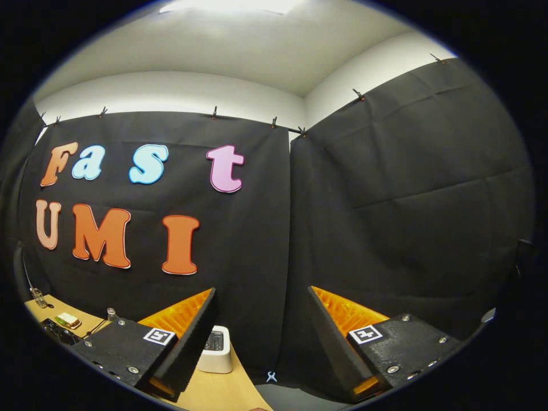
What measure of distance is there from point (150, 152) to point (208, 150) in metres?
0.315

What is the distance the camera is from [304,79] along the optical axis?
6.209 feet

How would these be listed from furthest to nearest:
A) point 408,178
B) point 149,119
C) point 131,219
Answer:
point 149,119
point 131,219
point 408,178

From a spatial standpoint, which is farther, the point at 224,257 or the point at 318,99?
the point at 318,99

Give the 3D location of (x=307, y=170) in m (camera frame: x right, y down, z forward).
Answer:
(0.199, -0.231, 1.053)

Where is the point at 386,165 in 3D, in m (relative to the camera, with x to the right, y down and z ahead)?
(0.444, -0.180, 0.606)

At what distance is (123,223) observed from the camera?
24.92 inches

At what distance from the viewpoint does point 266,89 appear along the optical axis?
2.053 m

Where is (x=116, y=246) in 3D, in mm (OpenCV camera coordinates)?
(-729, 216, 598)

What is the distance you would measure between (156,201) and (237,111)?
1.615 metres

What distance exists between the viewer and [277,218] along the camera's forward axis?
971mm

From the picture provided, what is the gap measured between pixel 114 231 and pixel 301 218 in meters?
0.982

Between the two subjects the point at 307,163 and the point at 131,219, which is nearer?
the point at 131,219

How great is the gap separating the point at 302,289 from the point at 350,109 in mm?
1104

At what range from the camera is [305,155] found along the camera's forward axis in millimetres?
1093

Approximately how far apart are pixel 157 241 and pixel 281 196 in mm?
694

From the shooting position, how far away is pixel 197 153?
86.0cm

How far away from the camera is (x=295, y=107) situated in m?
2.217

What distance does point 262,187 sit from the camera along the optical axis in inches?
38.74

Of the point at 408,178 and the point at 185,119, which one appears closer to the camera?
the point at 408,178

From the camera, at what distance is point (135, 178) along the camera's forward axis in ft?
2.278

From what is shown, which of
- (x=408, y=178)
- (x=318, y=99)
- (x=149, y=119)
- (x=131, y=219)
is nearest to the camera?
(x=408, y=178)

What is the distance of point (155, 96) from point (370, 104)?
2.034 meters
